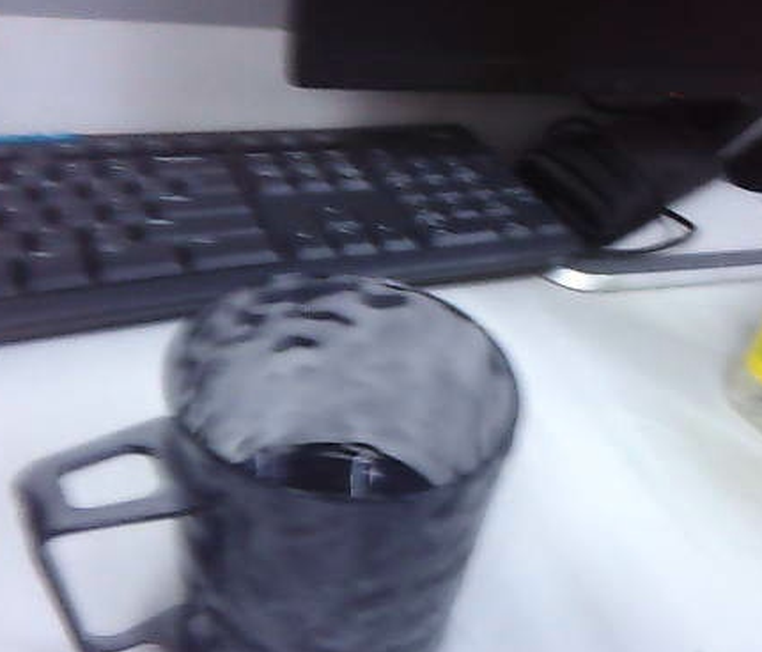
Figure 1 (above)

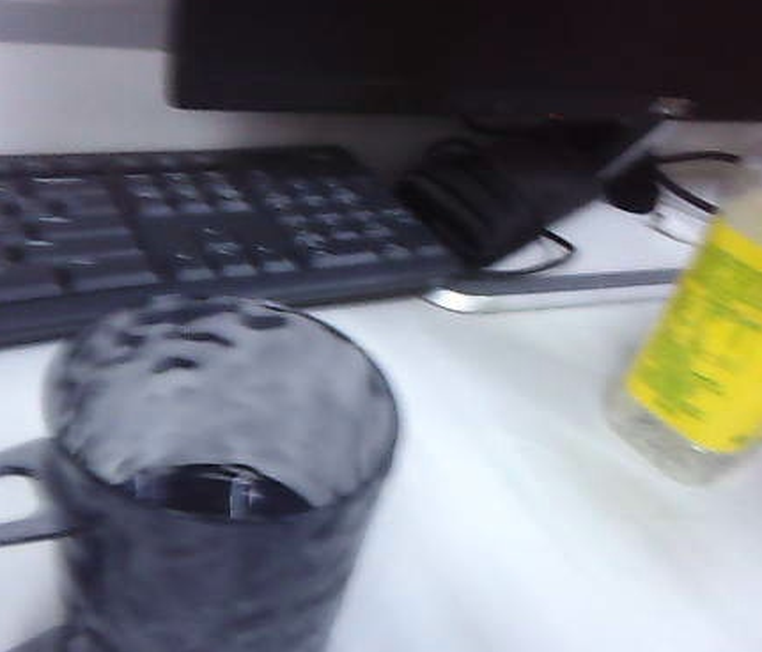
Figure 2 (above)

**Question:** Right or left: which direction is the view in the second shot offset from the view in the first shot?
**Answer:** Right

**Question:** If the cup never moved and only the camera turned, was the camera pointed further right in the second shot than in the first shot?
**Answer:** Yes

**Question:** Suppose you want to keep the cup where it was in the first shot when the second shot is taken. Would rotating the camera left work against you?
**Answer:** No

